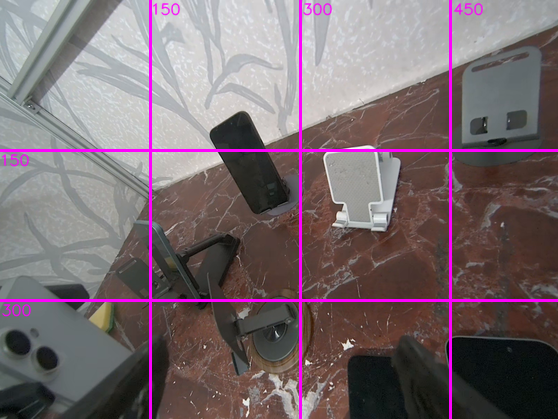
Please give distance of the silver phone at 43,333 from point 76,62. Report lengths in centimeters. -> 63.8
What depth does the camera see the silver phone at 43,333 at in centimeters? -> 14.2
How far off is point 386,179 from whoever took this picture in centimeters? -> 32.7
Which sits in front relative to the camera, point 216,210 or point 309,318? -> point 309,318
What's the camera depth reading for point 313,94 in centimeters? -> 50.5
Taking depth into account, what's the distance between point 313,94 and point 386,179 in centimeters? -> 27.2
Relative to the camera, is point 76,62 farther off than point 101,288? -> No
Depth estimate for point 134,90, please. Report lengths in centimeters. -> 57.3
